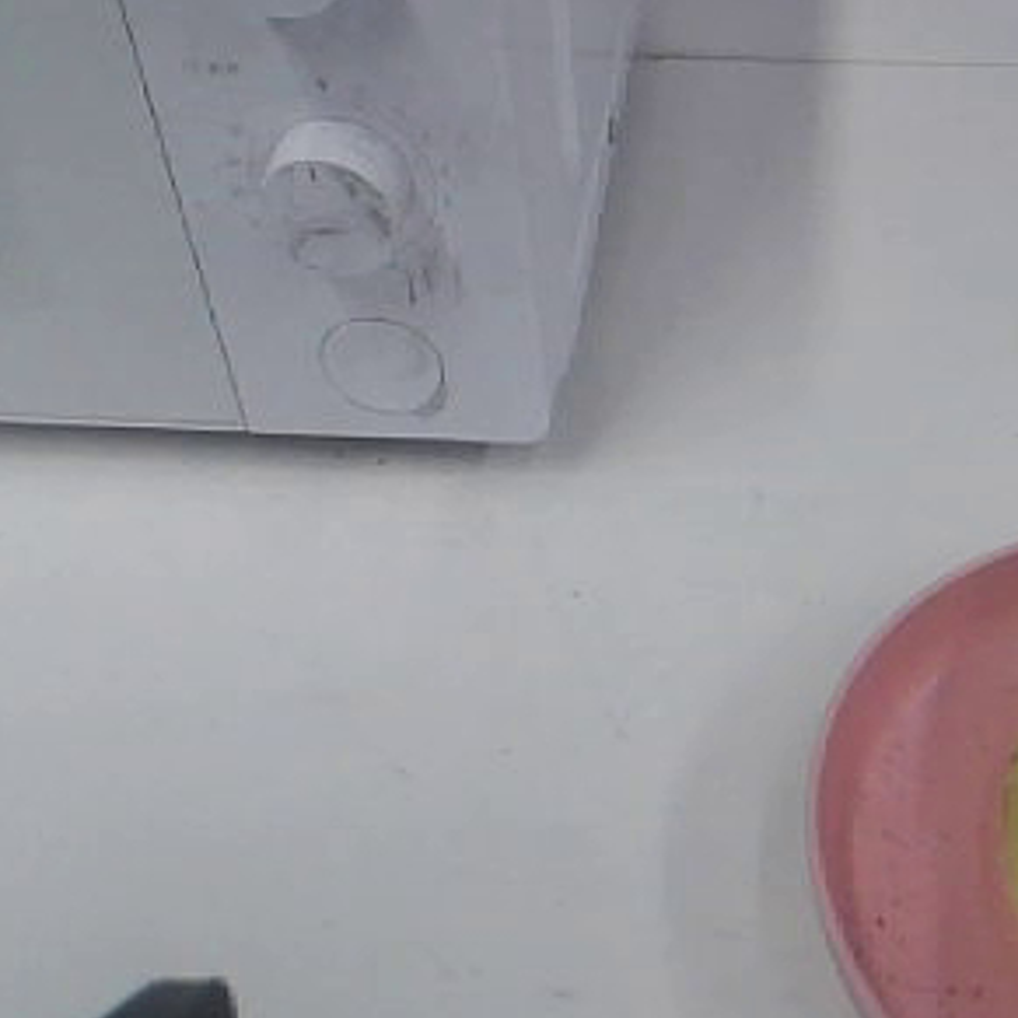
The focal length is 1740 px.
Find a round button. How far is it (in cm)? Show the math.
Location: (386, 369)
Edge pixels: (323, 365), (442, 365)
Size in the image = 442 - 323 = 119 px
Real size ≈ 3.5 cm
Distance = focal length · real size / size in the image = 1740 · 3.5 / 119 = 51.2 cm
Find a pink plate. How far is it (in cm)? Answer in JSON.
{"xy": [956, 995], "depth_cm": 42.4}
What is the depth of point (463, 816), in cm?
46.4
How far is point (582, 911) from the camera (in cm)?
44.5
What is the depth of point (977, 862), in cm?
44.7
